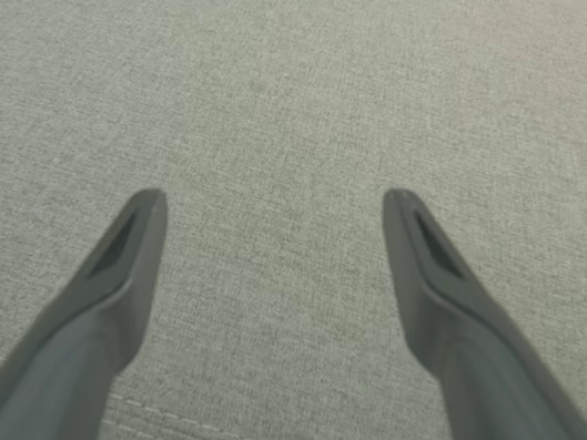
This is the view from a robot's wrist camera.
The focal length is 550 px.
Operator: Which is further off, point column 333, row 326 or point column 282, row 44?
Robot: point column 282, row 44
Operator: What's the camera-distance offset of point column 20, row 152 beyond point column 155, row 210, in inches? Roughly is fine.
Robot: 5 inches
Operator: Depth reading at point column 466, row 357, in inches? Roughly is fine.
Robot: 3 inches
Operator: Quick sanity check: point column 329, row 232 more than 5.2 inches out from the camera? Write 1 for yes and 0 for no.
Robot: 1
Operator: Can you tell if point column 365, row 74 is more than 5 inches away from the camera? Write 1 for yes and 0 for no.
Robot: 1
